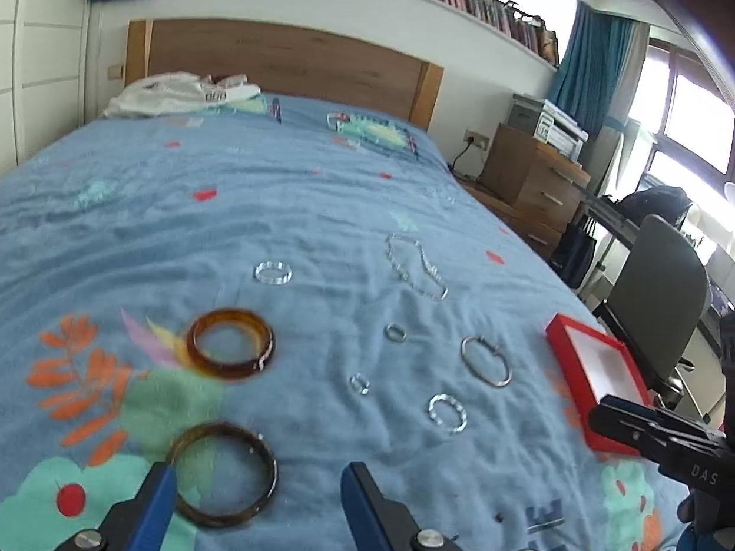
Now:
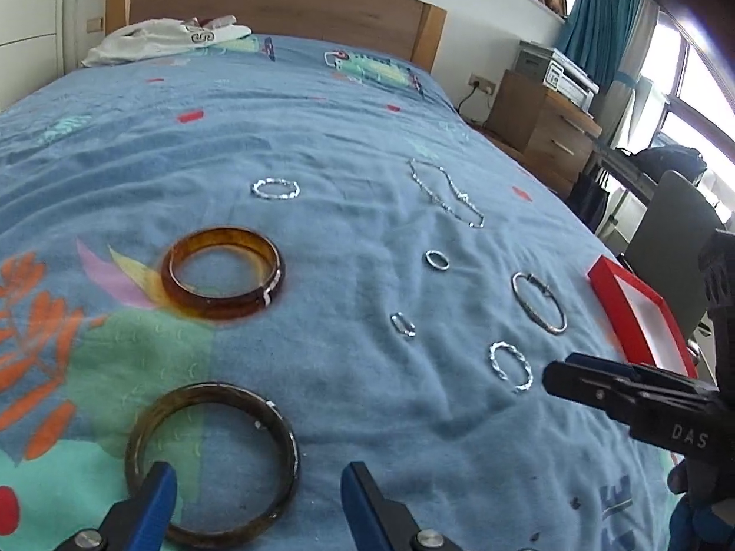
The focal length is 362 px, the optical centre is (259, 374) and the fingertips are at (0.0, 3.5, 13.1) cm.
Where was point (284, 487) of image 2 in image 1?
[267, 490]
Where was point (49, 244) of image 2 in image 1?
[99, 310]
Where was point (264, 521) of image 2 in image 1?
[252, 510]
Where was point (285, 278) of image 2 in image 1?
[275, 350]
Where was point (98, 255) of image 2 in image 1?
[139, 323]
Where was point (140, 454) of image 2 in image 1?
[173, 466]
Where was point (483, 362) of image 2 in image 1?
[423, 411]
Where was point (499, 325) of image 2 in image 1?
[441, 382]
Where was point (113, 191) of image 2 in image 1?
[147, 270]
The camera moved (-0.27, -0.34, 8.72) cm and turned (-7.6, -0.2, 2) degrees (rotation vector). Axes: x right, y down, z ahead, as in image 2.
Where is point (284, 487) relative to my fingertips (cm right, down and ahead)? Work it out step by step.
Same point in image 1: (267, 490)
Lens distortion: small
With the camera's turn undone = (267, 490) rotated by (7.6, 0.2, -2) degrees = (271, 439)
Disparity in y = 439 − 487 = -48 px
Pixels from centre = 439 − 374 = 65 px
Depth = (focal length × move down − pixels from centre × move ahead) / disparity = (362 × (-0.34) − 65 × 8.72) / (-48) = (-123.08 − 566.8) / (-48) = -689.88 / (-48) = 14.4 cm
Right of the camera = (x − centre x) × depth / focal length = (284 − 259) × 14.4 / 362 = 1.0 cm
Down from the camera = (y − centre y) × depth / focal length = (487 − 374) × 14.4 / 362 = 4.5 cm
From the fingertips = (right, down, depth) − fingertips = (1.0, 4.5, 14.4) − (0.0, 3.5, 13.1) = (1.0, 1.0, 1.3) cm
Between the fingers? maybe
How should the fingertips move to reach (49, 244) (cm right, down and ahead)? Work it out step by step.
Same point in image 1: (99, 310)
Lens distortion: too large to triangulate
Depth by eye ≈ 21.0 cm
Right of the camera ≈ -14.7 cm
Down from the camera ≈ -9.1 cm
From the fingertips = (right, down, depth) − fingertips = (-14.7, -9.1, 21.0) − (0.0, 3.5, 13.1) = (-14.7, -12.6, 7.9) cm
Between the fingers? no
